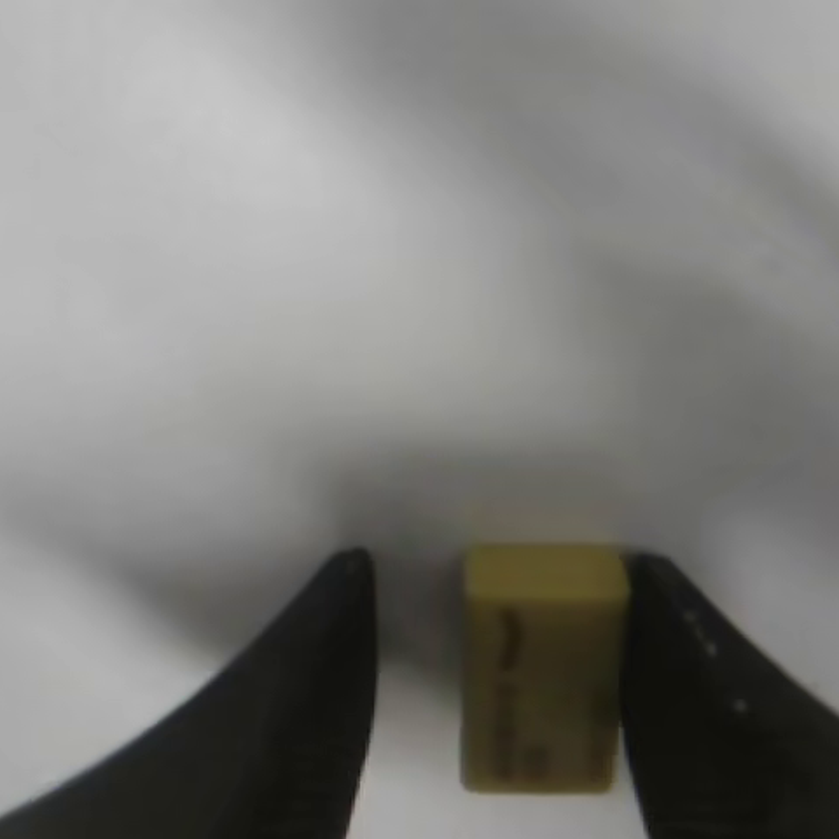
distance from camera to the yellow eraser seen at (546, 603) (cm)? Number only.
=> 10.4
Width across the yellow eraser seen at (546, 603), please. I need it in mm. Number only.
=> 19
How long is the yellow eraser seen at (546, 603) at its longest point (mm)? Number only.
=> 33
